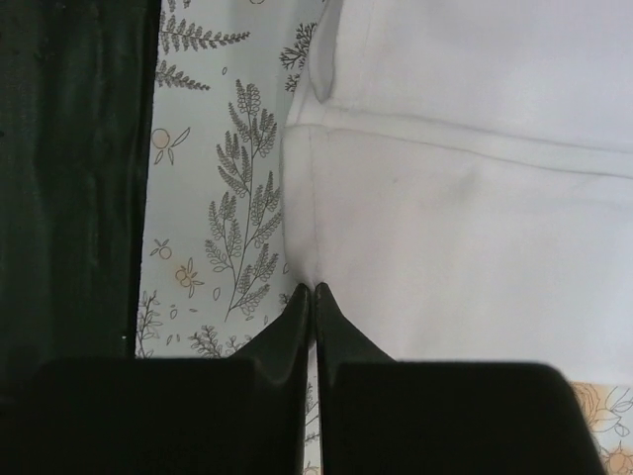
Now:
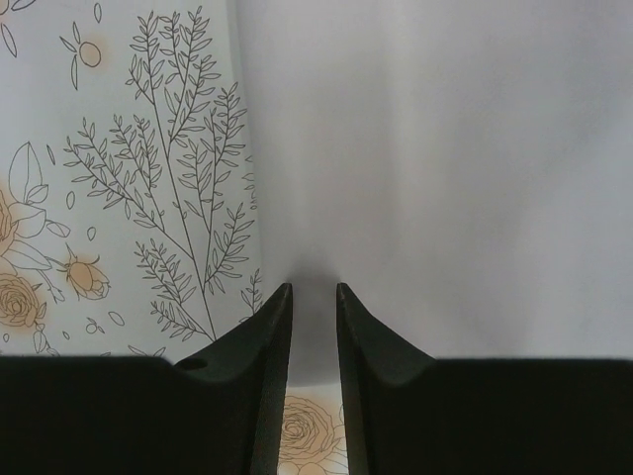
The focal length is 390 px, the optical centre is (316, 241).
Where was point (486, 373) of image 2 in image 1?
on the gripper
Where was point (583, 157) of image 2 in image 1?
out of view
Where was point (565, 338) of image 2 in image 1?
out of view
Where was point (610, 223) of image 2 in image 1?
out of view
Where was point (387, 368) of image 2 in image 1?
on the gripper
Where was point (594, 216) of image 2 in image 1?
out of view
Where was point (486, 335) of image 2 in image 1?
out of view
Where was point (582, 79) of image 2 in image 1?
out of view
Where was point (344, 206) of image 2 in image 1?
out of view
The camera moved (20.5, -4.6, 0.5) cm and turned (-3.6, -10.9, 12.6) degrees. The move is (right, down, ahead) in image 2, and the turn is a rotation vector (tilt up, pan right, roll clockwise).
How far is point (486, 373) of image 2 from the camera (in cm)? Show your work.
In image 1: it moves with the camera, so can't triangulate
Depth by eye ~ 3.3 cm
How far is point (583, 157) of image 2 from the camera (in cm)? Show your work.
In image 1: out of view, so can't triangulate
Depth by eye ~ 13.2 cm
